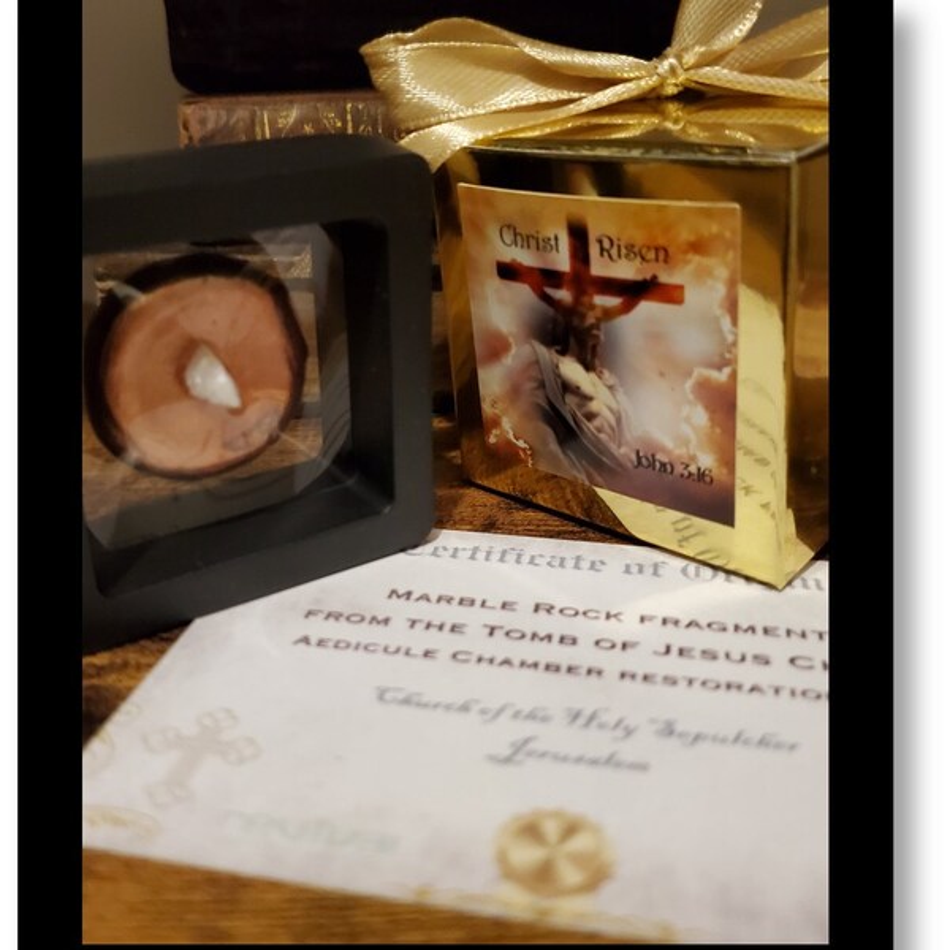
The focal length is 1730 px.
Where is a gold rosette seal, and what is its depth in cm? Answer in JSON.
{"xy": [553, 854], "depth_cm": 22.4}
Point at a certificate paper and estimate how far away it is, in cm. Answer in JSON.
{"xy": [496, 740], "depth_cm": 24.4}
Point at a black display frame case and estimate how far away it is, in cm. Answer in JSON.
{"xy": [376, 368], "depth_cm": 29.1}
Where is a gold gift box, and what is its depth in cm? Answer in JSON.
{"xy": [649, 325], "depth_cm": 28.2}
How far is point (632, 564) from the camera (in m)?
0.29
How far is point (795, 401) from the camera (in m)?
0.27
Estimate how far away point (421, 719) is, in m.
0.25
